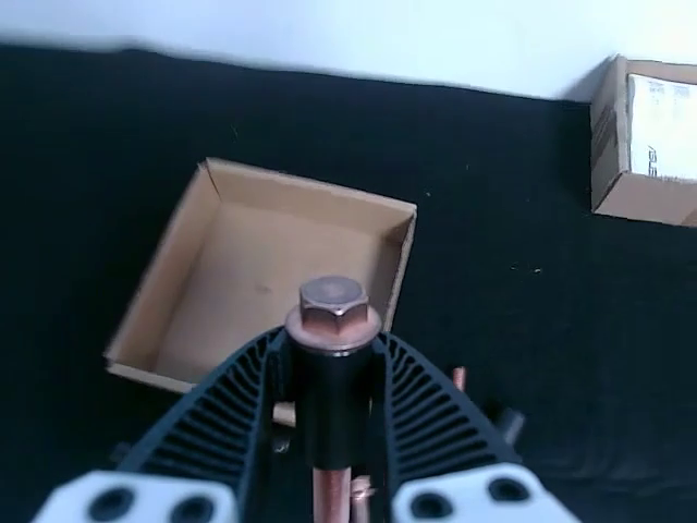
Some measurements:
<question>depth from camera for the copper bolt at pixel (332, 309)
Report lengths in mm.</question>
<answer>111 mm.</answer>
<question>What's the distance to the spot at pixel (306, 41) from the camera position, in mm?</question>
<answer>Roughly 423 mm.</answer>
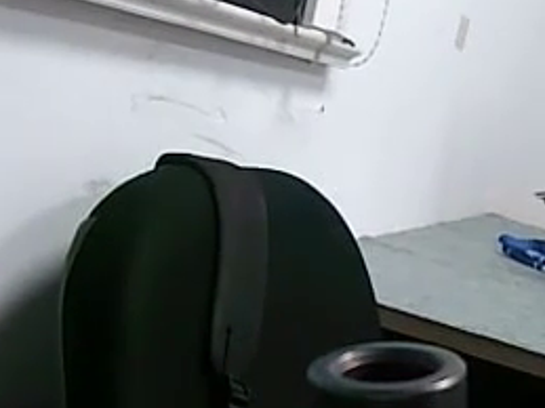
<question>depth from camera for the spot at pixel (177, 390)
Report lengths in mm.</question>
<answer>678 mm.</answer>
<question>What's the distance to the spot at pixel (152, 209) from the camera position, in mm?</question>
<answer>Roughly 710 mm.</answer>
